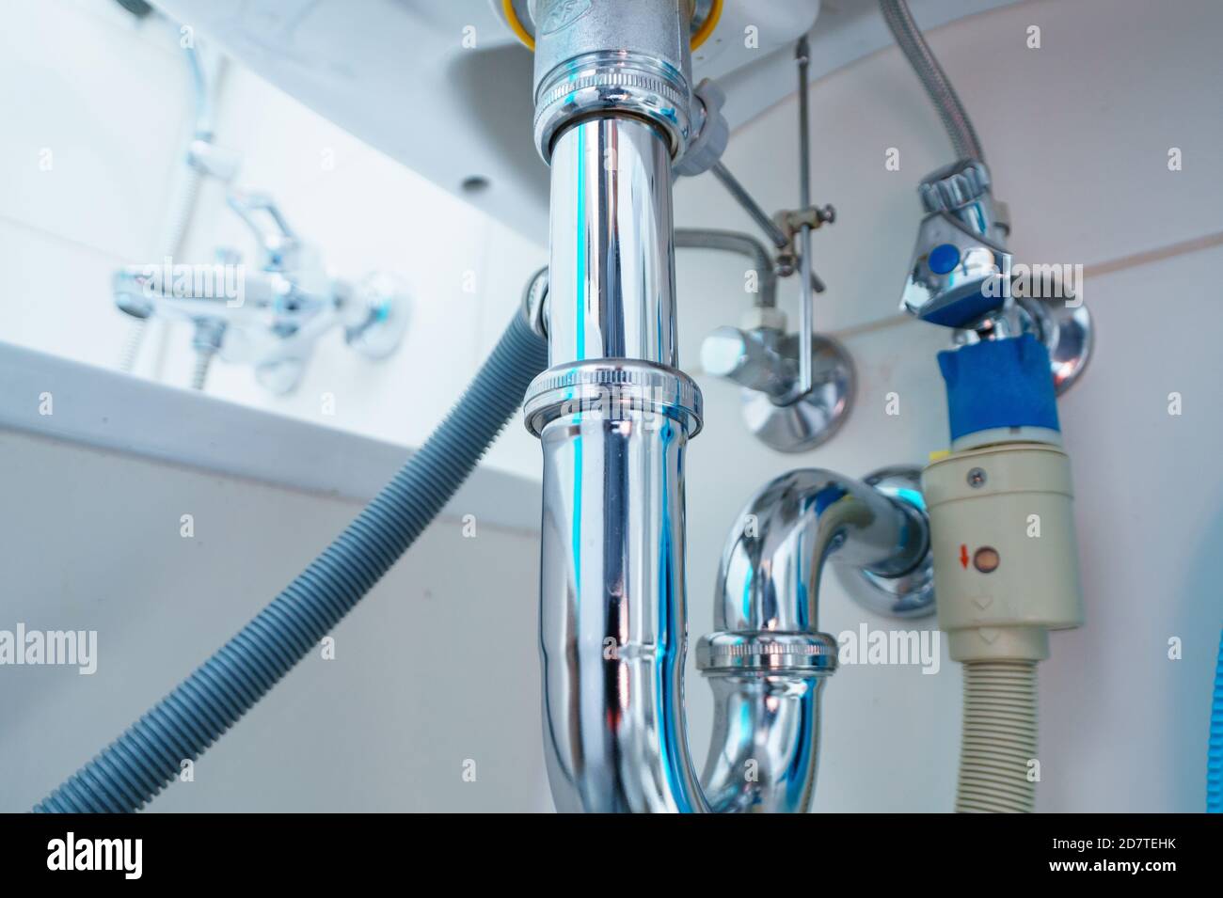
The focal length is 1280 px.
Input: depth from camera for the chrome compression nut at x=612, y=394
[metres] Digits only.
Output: 0.348
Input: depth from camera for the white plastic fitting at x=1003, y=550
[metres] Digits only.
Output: 0.436
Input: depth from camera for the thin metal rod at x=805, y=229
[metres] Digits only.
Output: 0.528
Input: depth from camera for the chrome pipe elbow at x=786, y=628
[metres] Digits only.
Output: 0.431
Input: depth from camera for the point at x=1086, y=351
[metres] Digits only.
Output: 0.479
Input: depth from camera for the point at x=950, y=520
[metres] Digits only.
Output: 0.453
